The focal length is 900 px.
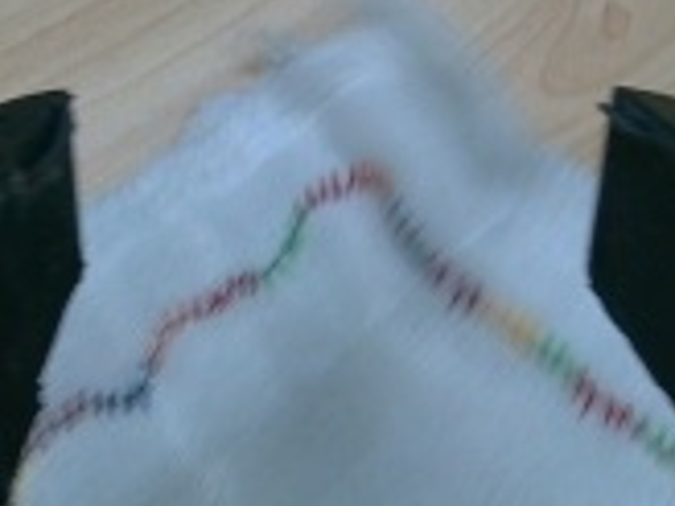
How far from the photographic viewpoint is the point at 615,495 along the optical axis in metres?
0.158

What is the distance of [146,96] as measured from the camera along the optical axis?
179 mm

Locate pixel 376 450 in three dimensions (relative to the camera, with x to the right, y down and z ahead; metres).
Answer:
(0.006, 0.034, 0.158)

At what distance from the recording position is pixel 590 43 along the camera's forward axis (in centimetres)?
18.8

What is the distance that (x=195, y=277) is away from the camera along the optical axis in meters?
0.167

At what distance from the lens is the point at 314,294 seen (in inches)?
6.56

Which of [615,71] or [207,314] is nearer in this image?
[207,314]

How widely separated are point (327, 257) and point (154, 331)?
0.035 m

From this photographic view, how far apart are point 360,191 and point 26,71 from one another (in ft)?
0.241

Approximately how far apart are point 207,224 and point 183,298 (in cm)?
1.5

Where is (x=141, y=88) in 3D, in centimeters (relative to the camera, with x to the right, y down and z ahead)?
(-4.0, -3.4, 17.9)

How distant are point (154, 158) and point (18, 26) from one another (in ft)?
0.144

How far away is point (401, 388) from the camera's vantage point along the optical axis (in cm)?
16.2

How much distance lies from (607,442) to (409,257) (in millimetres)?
47

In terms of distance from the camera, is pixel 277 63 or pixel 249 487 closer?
pixel 249 487

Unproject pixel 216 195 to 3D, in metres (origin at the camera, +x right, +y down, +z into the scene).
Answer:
(-0.024, -0.011, 0.172)

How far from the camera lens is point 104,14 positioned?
0.185m

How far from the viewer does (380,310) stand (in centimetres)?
16.6

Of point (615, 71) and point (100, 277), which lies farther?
point (615, 71)

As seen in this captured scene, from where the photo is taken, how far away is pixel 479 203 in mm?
174

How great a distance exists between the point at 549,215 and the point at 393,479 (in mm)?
58
